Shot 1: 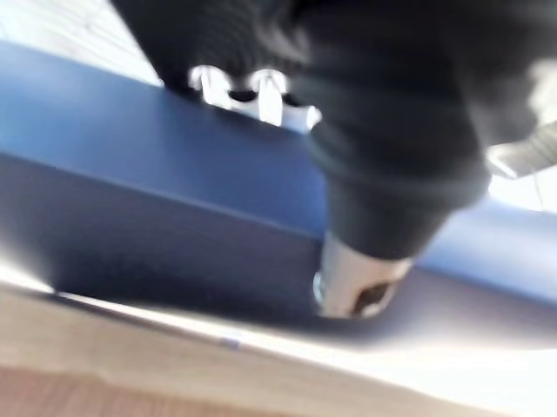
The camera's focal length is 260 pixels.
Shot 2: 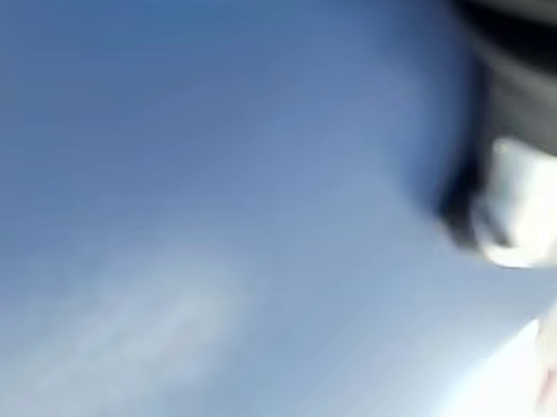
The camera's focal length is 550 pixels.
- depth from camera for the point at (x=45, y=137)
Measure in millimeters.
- 80 millimetres
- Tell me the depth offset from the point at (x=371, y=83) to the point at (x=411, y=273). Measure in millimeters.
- 32 millimetres
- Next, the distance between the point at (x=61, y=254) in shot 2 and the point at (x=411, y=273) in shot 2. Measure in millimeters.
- 71 millimetres
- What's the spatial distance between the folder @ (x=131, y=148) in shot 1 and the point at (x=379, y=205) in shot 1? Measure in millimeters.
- 69 millimetres
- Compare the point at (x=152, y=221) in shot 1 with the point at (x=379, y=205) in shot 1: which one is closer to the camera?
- the point at (x=379, y=205) in shot 1
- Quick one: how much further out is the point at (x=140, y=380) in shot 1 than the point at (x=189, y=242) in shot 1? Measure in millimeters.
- 21 millimetres
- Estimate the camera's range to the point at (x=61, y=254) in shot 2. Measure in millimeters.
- 91 millimetres
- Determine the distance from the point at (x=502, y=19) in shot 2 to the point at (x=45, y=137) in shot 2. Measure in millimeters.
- 63 millimetres
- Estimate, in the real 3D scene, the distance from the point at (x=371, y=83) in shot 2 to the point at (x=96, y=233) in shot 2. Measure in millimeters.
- 52 millimetres
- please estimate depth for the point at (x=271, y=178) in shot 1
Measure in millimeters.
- 73 millimetres
